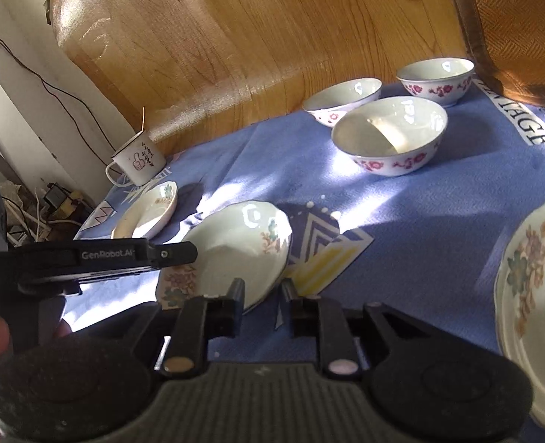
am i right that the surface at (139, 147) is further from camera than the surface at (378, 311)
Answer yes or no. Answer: Yes.
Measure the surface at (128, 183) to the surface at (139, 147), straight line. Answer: 8.3 cm.
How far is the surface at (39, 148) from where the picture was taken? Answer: 53.2 cm.
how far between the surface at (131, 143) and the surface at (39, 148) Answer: 37.0 cm.
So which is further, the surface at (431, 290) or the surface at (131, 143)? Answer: The surface at (131, 143).
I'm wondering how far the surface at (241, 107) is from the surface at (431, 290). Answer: 44.8 cm.
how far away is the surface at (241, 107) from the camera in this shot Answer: 47.5 cm.
